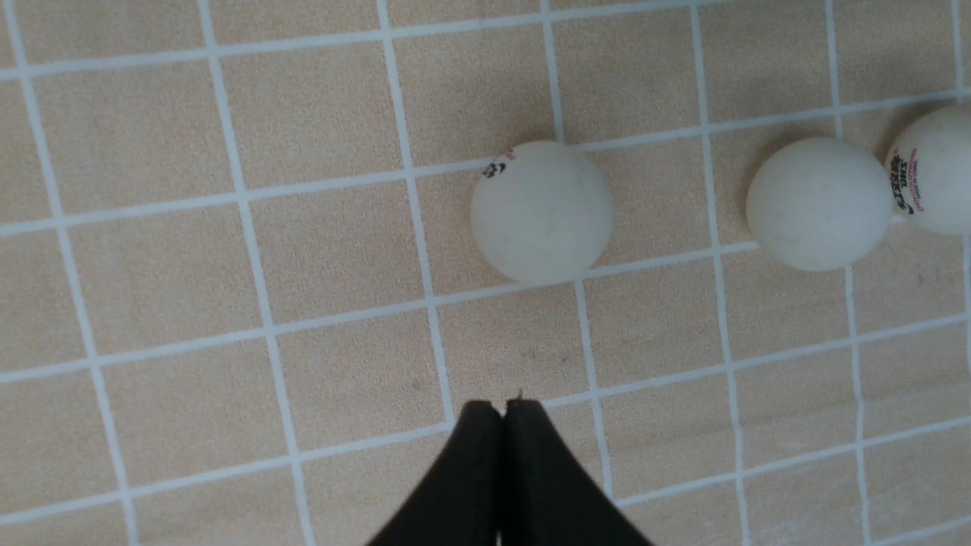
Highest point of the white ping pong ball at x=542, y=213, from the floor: 1.5 in
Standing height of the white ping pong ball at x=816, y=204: 1.4 in
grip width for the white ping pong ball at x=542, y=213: 1.5 in
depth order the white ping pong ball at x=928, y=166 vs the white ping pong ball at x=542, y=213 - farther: the white ping pong ball at x=928, y=166
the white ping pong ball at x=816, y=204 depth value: 7.5 in
